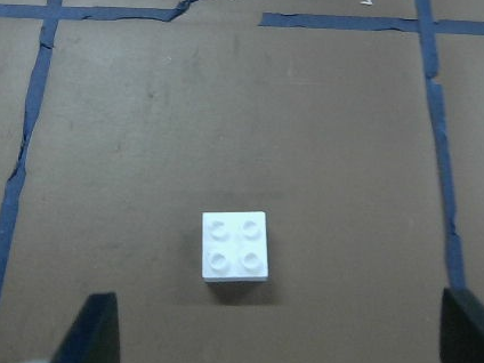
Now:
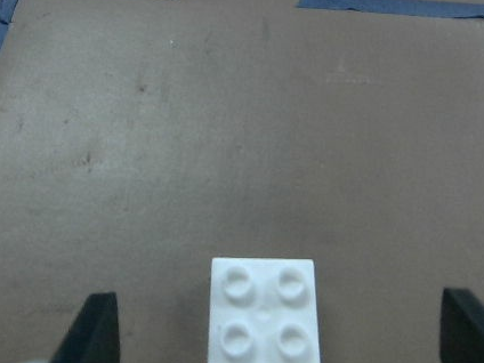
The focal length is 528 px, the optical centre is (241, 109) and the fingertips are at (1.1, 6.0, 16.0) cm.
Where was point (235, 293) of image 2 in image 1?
[217, 234]
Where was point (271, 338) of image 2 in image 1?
[238, 259]
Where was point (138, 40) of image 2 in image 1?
[146, 57]
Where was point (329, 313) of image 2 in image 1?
[276, 241]
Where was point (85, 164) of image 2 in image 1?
[117, 152]
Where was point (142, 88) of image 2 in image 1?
[151, 95]
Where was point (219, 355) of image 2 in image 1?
[208, 269]
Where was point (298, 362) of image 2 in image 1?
[254, 271]
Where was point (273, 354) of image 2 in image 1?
[240, 267]
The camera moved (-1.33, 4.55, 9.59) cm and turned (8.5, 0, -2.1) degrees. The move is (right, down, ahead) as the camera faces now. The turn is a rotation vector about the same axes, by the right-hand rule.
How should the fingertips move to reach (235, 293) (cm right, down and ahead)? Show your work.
Same point in image 1: (217, 234)
Lens distortion: small
Without the rotation = (217, 234) rotated by (-8.5, 0, 2.1) degrees = (210, 319)
Parallax in y = 319 - 293 = 26 px
Pixels from centre = 319 - 109 = 210 px
Depth = (focal length * move down - pixels from centre * move ahead) / parallax = (528 * 4.55 - 210 * 9.59) / 26 = (2402.4 - 2013.9) / 26 = 388.5 / 26 = 14.9 cm
Right of the camera = (x - centre x) * depth / focal length = (235 - 241) * 14.9 / 528 = -0.2 cm
Down from the camera = (y - centre y) * depth / focal length = (293 - 109) * 14.9 / 528 = 5.2 cm
Offset = (right, down, depth) - fingertips = (-0.2, 5.2, 14.9) - (1.1, 6.0, 16.0) = (-1.3, -0.8, -1.1) cm
Between the fingers? yes
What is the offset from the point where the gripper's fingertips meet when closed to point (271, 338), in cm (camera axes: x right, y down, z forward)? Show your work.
Same point in image 1: (238, 259)
Lens distortion: small
Without the rotation = (238, 259) rotated by (-8.5, 0, 2.1) degrees = (231, 348)
Parallax in x = 231 - 271 = -40 px
Pixels from centre = 231 - 241 = -10 px
Depth = (focal length * move right - pixels from centre * move ahead) / parallax = (528 * (-1.33) - (-10) * 9.59) / (-40) = (-702.24 - (-95.9)) / (-40) = -606.34 / (-40) = 15.2 cm
Right of the camera = (x - centre x) * depth / focal length = (271 - 241) * 15.2 / 528 = 0.9 cm
Down from the camera = (y - centre y) * depth / focal length = (338 - 109) * 15.2 / 528 = 6.6 cm
Offset = (right, down, depth) - fingertips = (0.9, 6.6, 15.2) - (1.1, 6.0, 16.0) = (-0.2, 0.6, -0.8) cm
Between the fingers? yes
